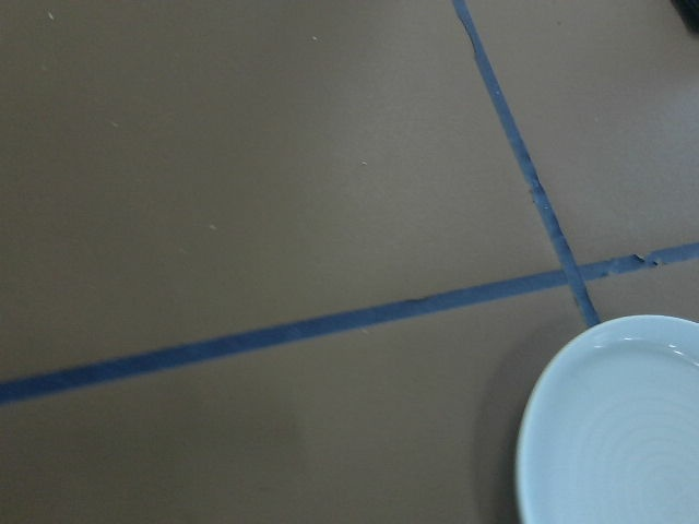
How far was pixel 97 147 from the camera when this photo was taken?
0.28 meters

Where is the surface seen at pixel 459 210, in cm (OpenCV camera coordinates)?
(6.5, -3.3, 30.3)

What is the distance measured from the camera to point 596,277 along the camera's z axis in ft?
0.99

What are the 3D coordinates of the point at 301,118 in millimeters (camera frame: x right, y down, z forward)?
(-29, -88, 306)

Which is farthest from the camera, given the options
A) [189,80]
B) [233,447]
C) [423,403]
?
[189,80]

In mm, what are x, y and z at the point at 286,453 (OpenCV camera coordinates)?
(-30, 90, 242)

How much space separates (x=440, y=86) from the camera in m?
0.33

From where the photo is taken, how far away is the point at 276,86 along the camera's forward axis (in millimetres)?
310

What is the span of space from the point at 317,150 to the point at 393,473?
0.18 meters

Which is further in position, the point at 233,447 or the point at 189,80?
the point at 189,80

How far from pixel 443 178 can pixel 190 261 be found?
155mm

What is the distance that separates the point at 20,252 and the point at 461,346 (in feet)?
0.76

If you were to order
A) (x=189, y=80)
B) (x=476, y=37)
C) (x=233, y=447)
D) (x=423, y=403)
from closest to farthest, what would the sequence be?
(x=233, y=447) < (x=423, y=403) < (x=189, y=80) < (x=476, y=37)

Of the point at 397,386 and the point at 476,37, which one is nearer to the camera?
the point at 397,386

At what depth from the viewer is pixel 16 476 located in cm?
21.8

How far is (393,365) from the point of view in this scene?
0.871 ft

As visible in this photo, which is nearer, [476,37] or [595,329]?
[595,329]

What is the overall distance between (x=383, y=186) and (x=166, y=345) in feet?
0.49

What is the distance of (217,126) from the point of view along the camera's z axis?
0.962 ft

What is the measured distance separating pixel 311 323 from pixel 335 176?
8.9 cm

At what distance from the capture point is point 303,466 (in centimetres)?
24.1

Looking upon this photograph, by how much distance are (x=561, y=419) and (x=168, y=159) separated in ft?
0.83

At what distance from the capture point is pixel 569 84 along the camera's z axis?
353mm
